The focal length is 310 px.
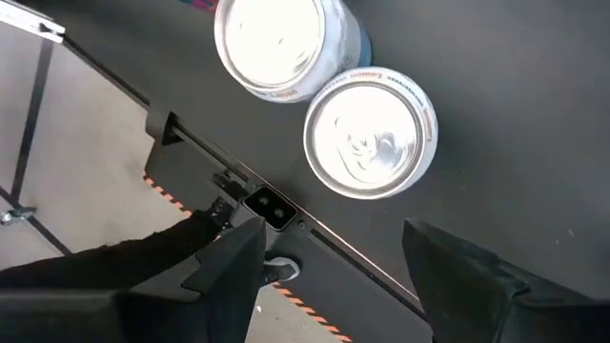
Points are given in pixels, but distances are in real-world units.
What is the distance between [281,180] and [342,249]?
8.8 cm

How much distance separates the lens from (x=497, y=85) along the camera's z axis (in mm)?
220

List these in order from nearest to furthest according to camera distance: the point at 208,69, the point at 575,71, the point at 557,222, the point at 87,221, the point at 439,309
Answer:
the point at 439,309
the point at 575,71
the point at 557,222
the point at 208,69
the point at 87,221

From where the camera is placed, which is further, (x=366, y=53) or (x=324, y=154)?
(x=366, y=53)

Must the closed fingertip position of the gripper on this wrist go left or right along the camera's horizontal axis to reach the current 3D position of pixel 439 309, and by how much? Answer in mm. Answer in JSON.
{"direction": "right", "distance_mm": 25}

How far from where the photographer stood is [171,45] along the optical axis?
1.001 ft

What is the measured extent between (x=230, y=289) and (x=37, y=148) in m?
2.184

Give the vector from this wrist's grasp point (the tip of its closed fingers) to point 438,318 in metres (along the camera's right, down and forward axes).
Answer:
(0.025, 0.020, -0.027)

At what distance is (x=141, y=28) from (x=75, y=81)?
59.31 inches

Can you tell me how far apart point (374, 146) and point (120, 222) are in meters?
1.779

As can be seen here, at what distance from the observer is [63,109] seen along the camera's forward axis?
1.535m

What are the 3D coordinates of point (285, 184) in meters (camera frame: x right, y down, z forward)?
(-0.019, 0.010, 0.299)

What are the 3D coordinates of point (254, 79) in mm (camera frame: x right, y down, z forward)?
(-25, -46, 151)

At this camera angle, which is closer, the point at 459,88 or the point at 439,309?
the point at 439,309

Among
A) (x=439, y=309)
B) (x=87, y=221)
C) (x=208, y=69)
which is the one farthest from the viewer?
(x=87, y=221)

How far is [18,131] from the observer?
1.708 metres

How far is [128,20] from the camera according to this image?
31.3 cm

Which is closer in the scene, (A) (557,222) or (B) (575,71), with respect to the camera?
(B) (575,71)

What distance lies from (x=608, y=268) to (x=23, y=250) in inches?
107.33

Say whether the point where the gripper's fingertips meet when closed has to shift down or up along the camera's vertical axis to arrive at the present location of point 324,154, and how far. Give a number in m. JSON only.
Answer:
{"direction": "up", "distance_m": 0.028}

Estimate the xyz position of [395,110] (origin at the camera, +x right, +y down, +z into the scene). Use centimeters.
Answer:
(4.0, -2.8, 13.6)

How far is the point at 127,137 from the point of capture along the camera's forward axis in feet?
4.708

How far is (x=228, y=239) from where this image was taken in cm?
8.4

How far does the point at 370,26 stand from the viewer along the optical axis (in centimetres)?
23.9

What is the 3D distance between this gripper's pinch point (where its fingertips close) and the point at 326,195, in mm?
179

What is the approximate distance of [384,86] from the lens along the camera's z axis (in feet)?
0.448

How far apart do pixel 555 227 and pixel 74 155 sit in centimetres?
194.9
